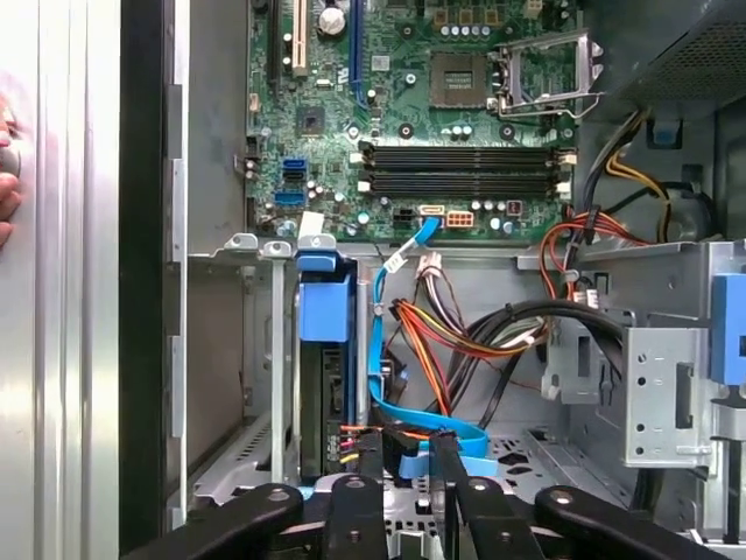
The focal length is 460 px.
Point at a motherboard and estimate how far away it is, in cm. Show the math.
Location: (379, 131)
Edges: (247, 116), (575, 123)
Apparent size = √((575 − 247)² + (123 − 116)²) = 328 px
True size ≈ 24.2 cm
Depth = focal length × true size ÷ apparent size = 460 × 24.2 ÷ 328 = 33.9 cm
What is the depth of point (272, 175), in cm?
34.4
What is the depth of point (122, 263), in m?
0.191
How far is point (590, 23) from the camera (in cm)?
32.9
